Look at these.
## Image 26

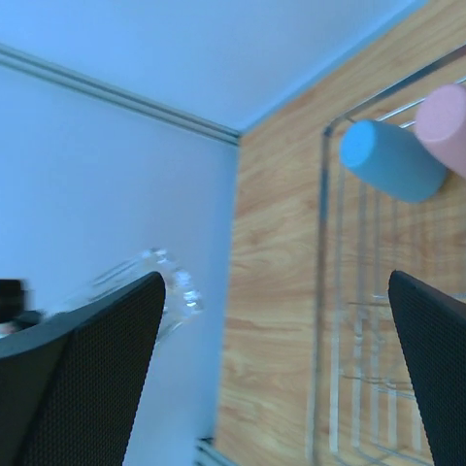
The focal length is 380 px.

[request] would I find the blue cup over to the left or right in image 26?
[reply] Right
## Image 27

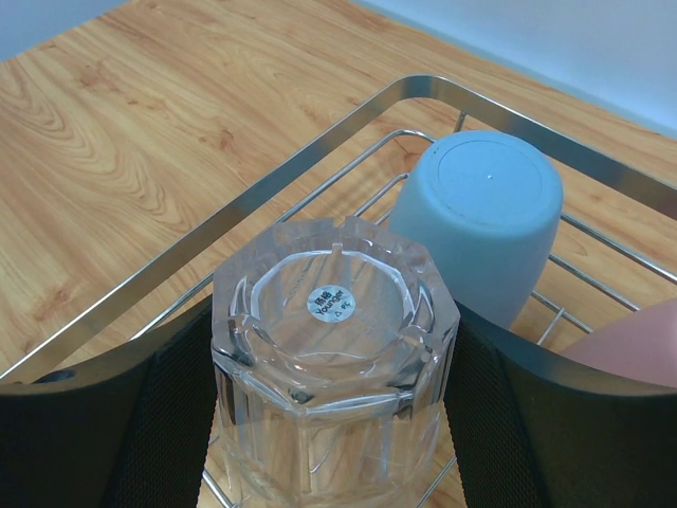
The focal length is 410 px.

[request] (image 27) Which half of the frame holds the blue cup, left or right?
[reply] Right
